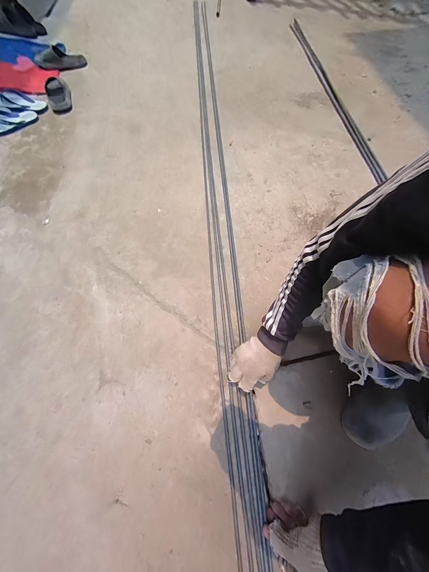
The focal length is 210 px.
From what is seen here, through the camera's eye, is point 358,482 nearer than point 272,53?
Yes

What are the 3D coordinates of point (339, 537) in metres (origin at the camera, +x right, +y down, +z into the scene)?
(0.199, 0.402, 0.333)

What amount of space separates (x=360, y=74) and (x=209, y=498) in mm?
1804

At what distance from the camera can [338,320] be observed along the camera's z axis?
0.21m

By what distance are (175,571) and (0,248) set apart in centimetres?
99.5

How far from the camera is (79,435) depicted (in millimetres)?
490

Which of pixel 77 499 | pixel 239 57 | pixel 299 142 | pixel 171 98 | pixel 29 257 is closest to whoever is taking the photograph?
pixel 77 499

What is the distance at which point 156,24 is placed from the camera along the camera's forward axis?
54.91 inches

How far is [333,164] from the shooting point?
32.12 inches

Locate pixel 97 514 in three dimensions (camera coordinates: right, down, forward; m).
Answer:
(-0.239, 0.468, 0.426)

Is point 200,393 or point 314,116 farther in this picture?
point 314,116

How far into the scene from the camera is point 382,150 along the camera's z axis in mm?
848

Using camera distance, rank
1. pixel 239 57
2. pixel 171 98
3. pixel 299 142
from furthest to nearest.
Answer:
pixel 239 57 > pixel 171 98 > pixel 299 142

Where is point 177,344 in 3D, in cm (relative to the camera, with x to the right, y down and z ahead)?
(-10.1, 15.9, 56.6)

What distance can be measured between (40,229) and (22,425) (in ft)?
2.02

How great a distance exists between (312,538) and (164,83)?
169.5cm

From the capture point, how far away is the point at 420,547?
0.897 ft

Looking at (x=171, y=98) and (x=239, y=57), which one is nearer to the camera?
(x=171, y=98)

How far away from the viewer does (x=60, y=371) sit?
54.6 cm

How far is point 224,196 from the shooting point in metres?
0.77

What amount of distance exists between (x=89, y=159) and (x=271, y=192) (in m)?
0.79

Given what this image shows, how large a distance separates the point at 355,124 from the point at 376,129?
8.9 cm

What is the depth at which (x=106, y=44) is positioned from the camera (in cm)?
132.5
